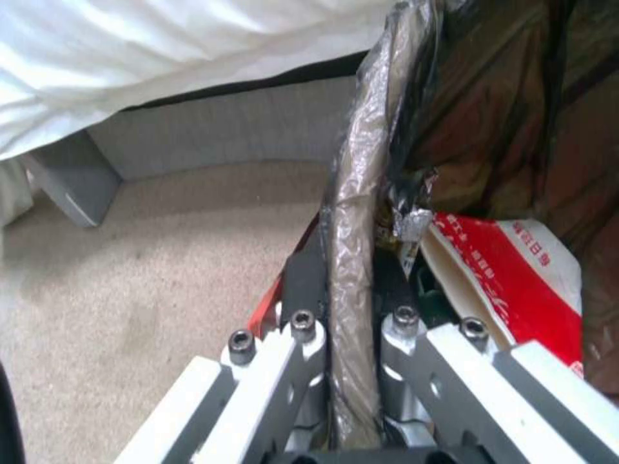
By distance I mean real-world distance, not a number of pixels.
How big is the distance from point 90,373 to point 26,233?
328mm

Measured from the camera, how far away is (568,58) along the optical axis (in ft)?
0.570

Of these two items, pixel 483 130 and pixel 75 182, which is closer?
pixel 483 130

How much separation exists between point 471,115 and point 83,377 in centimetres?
55.6

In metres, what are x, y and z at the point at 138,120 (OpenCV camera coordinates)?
(-0.300, -0.149, 0.550)

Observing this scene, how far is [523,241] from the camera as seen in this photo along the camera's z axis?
237 mm

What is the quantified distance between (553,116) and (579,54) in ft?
0.114

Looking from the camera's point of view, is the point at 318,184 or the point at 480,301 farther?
the point at 318,184

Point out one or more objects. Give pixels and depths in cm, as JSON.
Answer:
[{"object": "dark liner", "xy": [351, 212], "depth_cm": 10.8}]

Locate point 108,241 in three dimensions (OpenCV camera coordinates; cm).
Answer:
(-37.8, 1.1, 58.7)

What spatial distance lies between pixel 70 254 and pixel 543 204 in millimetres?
717

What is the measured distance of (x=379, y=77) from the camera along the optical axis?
11.6 centimetres

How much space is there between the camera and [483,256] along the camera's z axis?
234 mm

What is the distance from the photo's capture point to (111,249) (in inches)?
22.73

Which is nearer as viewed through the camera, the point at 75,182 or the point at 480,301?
the point at 480,301

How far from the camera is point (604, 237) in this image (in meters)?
0.215

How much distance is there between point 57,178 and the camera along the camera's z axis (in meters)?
0.500

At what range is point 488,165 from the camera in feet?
0.731
